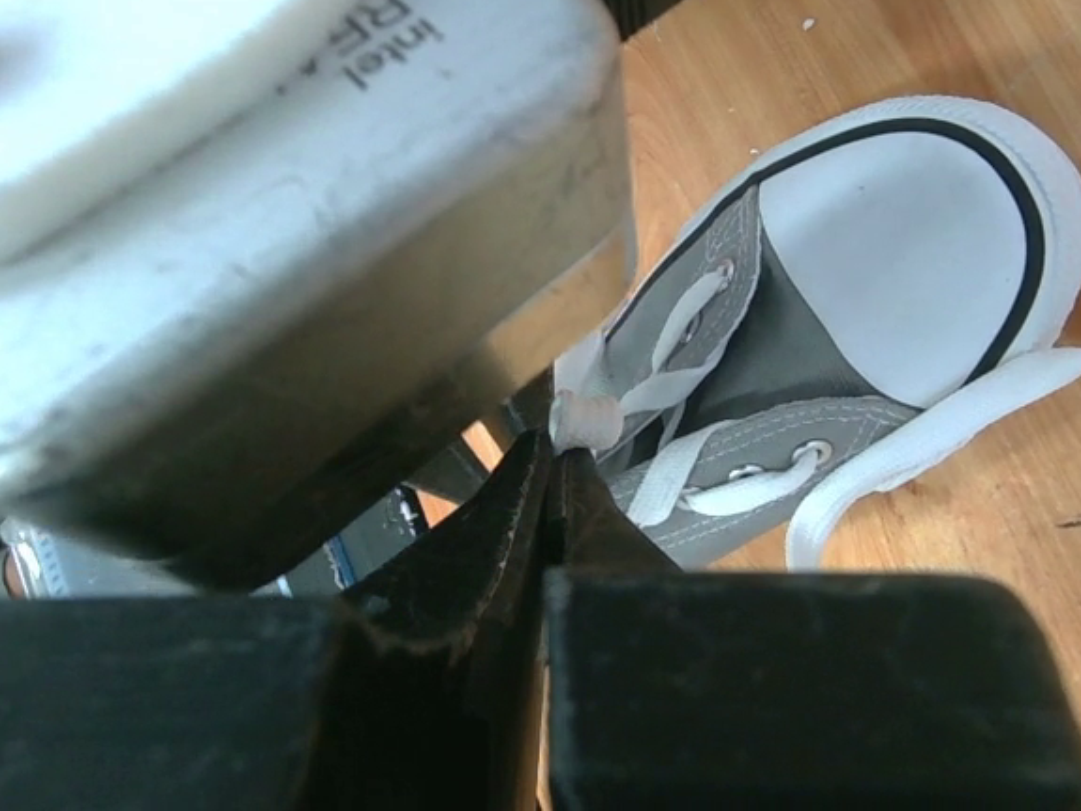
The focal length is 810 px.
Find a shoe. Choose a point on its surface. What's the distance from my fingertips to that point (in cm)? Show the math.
Where the fingertips would meet: pixel (553, 452), depth ≈ 14.9 cm
Shoe: pixel (830, 339), depth ≈ 18.8 cm
Ahead = object depth − fingertip depth = 18.8 − 14.9 = 3.9 cm
Right of the fingertips ≈ 6.3 cm
Down from the fingertips ≈ -2.2 cm
Straight-line distance = √(ahead² + right² + down²) = √(3.9² + 6.3² + (-2.2)²) = 7.7 cm
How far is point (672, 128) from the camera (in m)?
0.256
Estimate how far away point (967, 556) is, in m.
0.217
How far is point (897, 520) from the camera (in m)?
0.228
